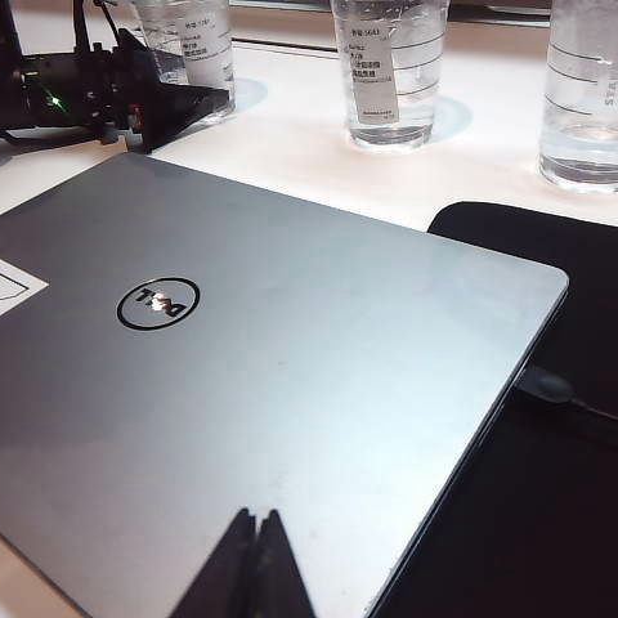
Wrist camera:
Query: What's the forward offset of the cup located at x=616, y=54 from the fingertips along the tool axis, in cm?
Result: ~28.2 cm
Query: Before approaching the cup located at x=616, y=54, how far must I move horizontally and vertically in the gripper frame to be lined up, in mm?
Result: Right: 164 mm, up: 32 mm
